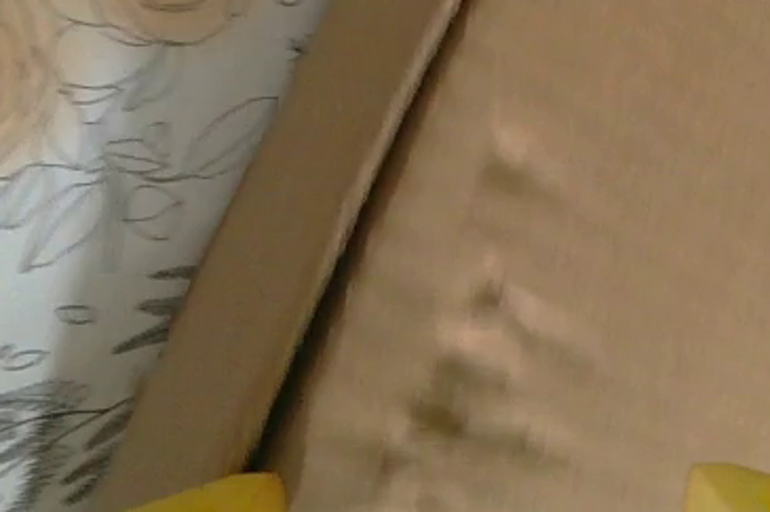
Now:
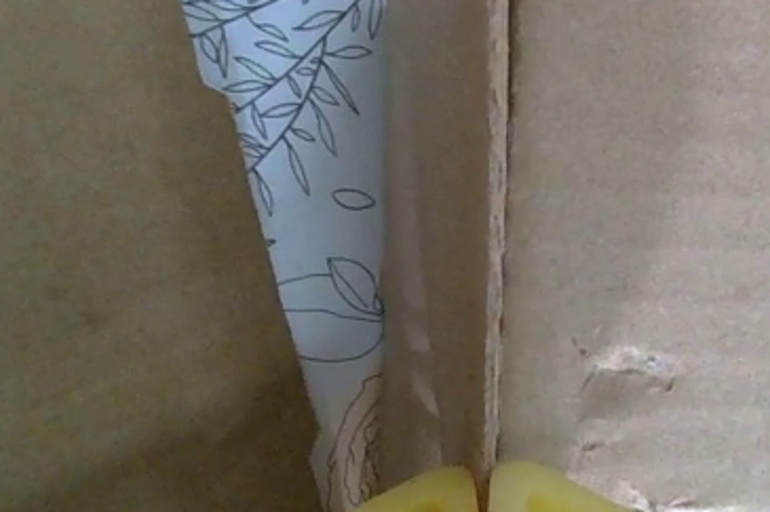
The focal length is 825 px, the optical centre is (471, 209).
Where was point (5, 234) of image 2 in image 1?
out of view
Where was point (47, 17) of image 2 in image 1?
out of view
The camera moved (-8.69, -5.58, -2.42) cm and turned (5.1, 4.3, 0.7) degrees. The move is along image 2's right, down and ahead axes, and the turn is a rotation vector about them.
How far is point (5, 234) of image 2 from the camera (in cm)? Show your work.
Same point in image 1: out of view, so can't triangulate
Estimated depth ≈ 10.8 cm
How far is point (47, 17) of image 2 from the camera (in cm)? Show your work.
Same point in image 1: out of view, so can't triangulate
Estimated depth ≈ 11.2 cm
